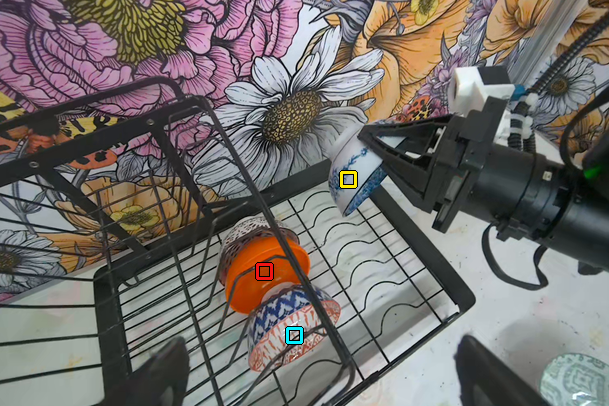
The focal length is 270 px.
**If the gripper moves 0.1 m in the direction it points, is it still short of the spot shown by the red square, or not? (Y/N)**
Y.

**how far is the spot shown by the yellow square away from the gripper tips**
0.182 m.

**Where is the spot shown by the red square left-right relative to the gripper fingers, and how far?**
0.068 m to the left.

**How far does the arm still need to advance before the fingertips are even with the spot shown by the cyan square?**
0.132 m.

